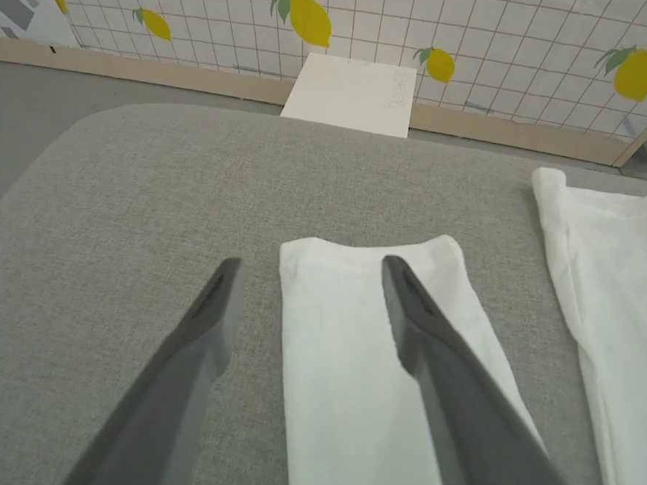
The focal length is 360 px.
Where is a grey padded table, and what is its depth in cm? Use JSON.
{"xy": [89, 247], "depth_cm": 22.8}
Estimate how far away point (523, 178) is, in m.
0.258
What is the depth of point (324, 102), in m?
0.656
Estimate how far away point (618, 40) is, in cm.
57.0
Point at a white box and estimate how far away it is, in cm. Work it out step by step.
Pixel: (354, 93)
Edge pixels: (294, 83), (412, 104)
Size in pixels = √((412 - 294)² + (104 - 83)²) = 120 px
Real size ≈ 22.1 cm
Depth = focal length × real size / size in pixels = 360 × 22.1 / 120 = 66.3 cm
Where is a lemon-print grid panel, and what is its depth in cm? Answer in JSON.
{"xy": [493, 42], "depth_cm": 63.2}
